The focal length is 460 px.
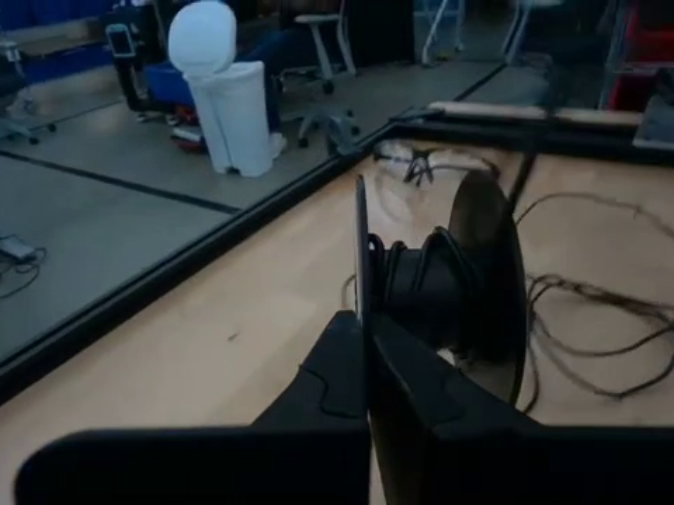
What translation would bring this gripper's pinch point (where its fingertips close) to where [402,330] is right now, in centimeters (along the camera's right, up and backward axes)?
(0.6, 0.4, 1.6)

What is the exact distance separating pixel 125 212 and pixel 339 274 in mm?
2319

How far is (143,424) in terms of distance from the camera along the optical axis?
0.261m

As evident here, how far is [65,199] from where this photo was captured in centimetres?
261.7

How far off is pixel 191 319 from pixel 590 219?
34.6 cm

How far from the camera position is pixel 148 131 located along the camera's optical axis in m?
3.714

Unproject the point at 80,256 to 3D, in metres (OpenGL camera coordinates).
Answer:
(-1.169, -0.016, -2.035)

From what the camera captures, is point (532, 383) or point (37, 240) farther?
point (37, 240)

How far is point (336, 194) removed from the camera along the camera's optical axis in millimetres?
494

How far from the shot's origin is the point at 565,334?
288mm

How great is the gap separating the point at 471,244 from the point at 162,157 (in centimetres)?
328.2

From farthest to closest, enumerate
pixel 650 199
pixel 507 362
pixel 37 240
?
pixel 37 240
pixel 650 199
pixel 507 362

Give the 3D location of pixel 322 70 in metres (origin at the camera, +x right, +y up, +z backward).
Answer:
(-0.099, 1.191, -2.981)

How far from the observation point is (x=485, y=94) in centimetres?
318.1

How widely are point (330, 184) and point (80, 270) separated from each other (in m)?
1.791

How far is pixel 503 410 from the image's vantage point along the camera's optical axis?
0.204 feet

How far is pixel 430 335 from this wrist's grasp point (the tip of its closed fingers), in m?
0.034

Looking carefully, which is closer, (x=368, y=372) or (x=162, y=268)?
(x=368, y=372)

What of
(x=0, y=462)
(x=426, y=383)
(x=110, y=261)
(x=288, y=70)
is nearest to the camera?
(x=426, y=383)

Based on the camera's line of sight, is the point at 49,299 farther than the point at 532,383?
Yes

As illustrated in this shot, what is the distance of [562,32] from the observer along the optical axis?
2549mm

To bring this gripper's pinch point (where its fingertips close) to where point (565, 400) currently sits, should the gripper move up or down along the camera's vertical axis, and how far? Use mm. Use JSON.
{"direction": "down", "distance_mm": 60}

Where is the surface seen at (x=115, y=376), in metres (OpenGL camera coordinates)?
(-0.146, -0.082, -0.295)

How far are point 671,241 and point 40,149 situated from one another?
4.246 meters

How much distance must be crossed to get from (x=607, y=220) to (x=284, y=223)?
290mm

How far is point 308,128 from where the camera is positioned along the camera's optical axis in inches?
124.30

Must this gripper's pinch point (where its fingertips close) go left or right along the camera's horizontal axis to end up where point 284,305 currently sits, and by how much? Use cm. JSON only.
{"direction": "left", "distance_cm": 4.8}
